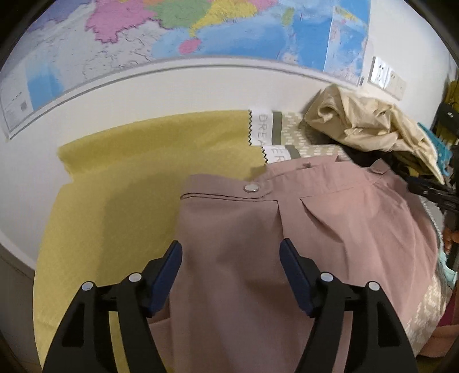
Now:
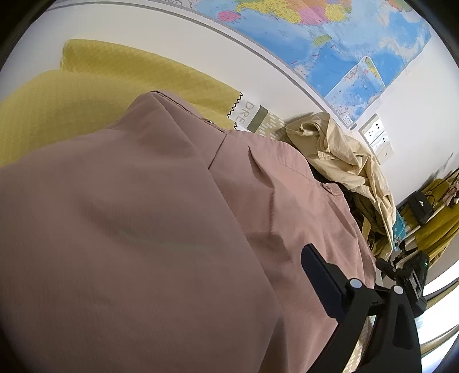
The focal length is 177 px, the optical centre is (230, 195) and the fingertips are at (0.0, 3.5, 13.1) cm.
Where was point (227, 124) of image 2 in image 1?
[255, 154]
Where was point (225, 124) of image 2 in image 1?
[254, 154]
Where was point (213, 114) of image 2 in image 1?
[239, 151]
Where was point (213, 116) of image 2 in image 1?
[240, 153]
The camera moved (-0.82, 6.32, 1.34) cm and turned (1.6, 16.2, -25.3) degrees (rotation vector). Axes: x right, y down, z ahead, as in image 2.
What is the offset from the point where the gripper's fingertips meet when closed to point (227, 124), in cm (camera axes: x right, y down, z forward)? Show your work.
Same point in image 1: (255, 154)
Lens distortion: too large to triangulate
Estimated depth ≈ 27.7 cm
Right of the camera ≈ -0.5 cm
Down from the camera ≈ -11.9 cm
Offset = (right, down, depth) - fingertips = (-0.5, -11.9, 27.7) - (0.0, 3.5, 13.1) = (-0.5, -15.4, 14.6) cm
Between the fingers? no
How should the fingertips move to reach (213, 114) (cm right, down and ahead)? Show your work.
Same point in image 1: (239, 151)
Lens distortion: too large to triangulate
Estimated depth ≈ 29.6 cm
Right of the camera ≈ -3.0 cm
Down from the camera ≈ -14.8 cm
Offset = (right, down, depth) - fingertips = (-3.0, -14.8, 29.6) - (0.0, 3.5, 13.1) = (-3.0, -18.3, 16.5) cm
Between the fingers? no
